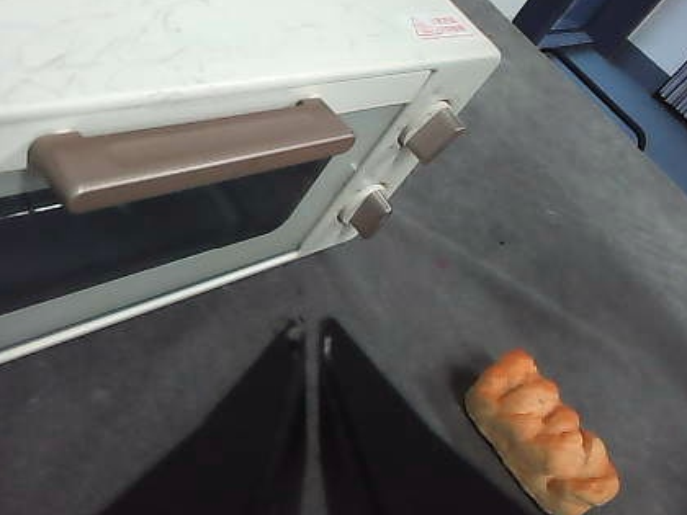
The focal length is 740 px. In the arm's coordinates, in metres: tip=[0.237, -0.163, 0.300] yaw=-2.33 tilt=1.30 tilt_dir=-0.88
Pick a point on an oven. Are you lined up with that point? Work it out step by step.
Oven: at (105, 66)
Going straight down, the gripper lands: below the picture
Gap right in the picture ≈ -0.054 m
Gap up in the picture ≈ 0.142 m
Picture right, in the arm's axes = (cos(yaw), sin(yaw)) = (cos(-2.33), sin(-2.33)) = (-0.688, -0.725)
Picture up, in the arm's axes = (-sin(yaw), cos(yaw)) = (0.725, -0.688)
Move = gap right × picture right + gap up × picture up = -0.054 × (-0.688, -0.725) + 0.142 × (0.725, -0.688) = (0.140, -0.059) m
Goal = tip + move = (0.237, -0.163) + (0.140, -0.059) = (0.377, -0.222) m
Length of the move = √(0.140² + (-0.059)²) = 0.152 m
Lined up (within 0.02 m)? 0.152 ≥ 0.02, so no
